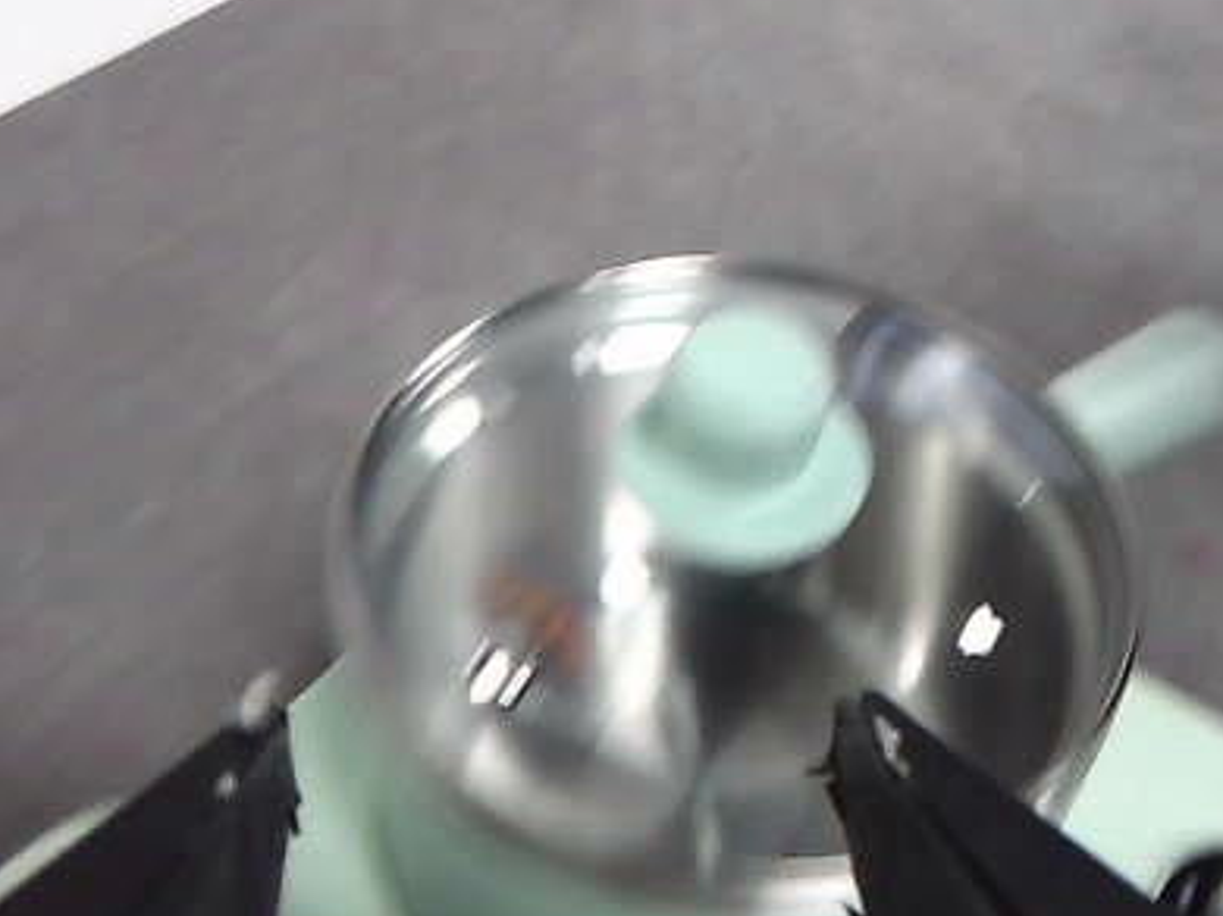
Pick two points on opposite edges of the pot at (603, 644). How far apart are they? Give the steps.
Actual span ≈ 15.2 cm
Edges: (355, 465), (1080, 772)
Span in the image = sqrt((1080 - 355)^2 + (772 - 465)^2) = 787 px
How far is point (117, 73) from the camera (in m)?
0.69
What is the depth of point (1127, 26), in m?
0.71
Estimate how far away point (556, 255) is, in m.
0.59
